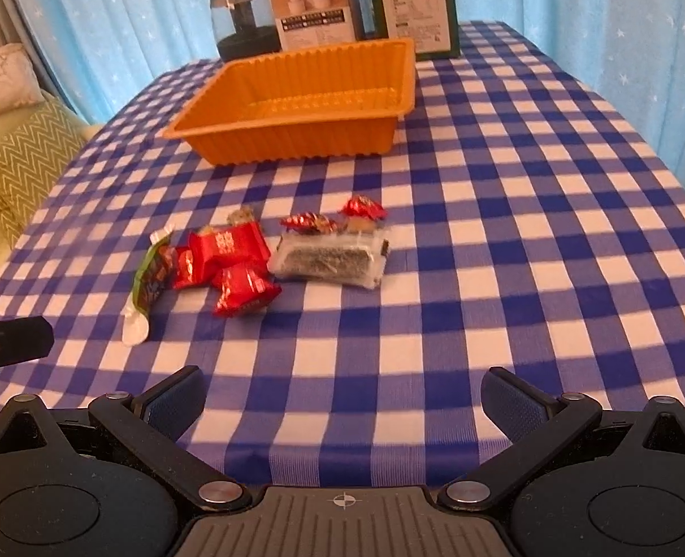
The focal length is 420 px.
**Question:** how much further is the orange tray at pixel (289, 104) than the surface at (250, 381) from the cam
Measure in centimetres.
**Answer:** About 27.6 centimeters further away.

**Question:** Camera distance of the surface at (354, 322)? Measure in centimetres.
**Answer:** It's 28.8 centimeters away.

**Question:** Is the surface at (334, 380) or is the blue-and-white checked tablecloth at pixel (515, 217) the farther one from the camera?
**Answer:** The blue-and-white checked tablecloth at pixel (515, 217) is further away.

**Question:** Estimate how far from the lens the surface at (551, 67) is. Measure in centimetres.
**Answer:** 50.9 centimeters, roughly.

**Question:** The surface at (23, 204) vs the surface at (59, 193): is the first one farther from the camera?
**Answer:** Yep.

**Question:** From this vantage point, how far off is the surface at (199, 8)? Measure in centimetres.
**Answer:** I'd estimate 94.1 centimeters.

**Question:** Estimate, in the real 3D scene, the distance from the orange tray at pixel (289, 104) to the surface at (23, 204). Measure in centimetres.
**Answer:** That's roughly 105.8 centimeters.

**Question:** From the blue-and-white checked tablecloth at pixel (515, 217), how far is the surface at (199, 8)? Measure in centimetres.
**Answer:** Somewhere around 106.5 centimeters.

